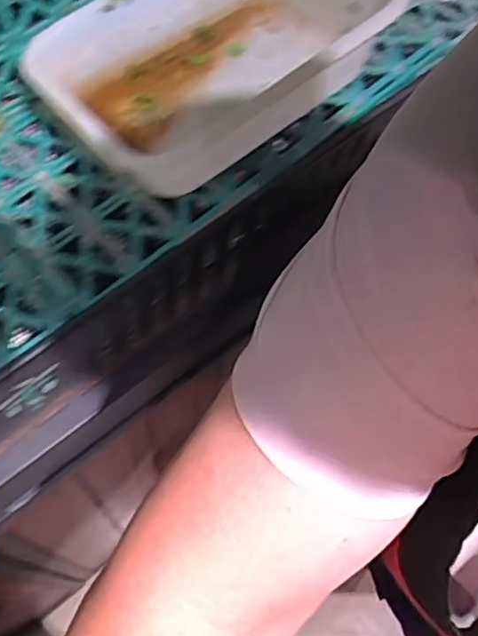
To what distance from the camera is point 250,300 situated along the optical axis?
1.856ft

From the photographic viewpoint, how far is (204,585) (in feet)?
0.780

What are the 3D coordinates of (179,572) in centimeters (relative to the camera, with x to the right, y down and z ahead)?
(-2.2, 9.6, 23.9)

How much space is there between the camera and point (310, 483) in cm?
23.1

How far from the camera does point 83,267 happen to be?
0.439 metres

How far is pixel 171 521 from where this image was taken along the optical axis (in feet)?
0.804

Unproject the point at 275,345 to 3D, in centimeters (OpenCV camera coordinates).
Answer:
(1.4, 1.0, 24.5)

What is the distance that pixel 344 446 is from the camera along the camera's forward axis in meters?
0.228

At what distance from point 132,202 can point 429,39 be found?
26.0cm

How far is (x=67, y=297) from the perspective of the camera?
43.2 centimetres

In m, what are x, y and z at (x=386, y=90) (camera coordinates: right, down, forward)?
(0.108, -0.168, 0.485)

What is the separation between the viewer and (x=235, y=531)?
0.777 feet

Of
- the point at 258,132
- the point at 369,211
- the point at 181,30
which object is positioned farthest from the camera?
the point at 181,30

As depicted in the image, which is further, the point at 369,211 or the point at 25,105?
the point at 25,105

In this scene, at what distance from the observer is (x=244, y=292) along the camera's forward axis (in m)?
0.553

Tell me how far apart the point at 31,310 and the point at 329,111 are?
0.263 metres

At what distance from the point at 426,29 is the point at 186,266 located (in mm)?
270

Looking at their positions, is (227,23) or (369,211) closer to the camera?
(369,211)

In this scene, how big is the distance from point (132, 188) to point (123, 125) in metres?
0.058

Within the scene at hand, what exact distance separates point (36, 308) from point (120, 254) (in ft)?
0.224

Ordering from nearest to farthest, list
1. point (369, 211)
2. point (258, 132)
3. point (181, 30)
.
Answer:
point (369, 211) → point (258, 132) → point (181, 30)

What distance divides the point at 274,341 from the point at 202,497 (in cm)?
6.6

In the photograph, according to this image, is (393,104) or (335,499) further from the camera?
(393,104)
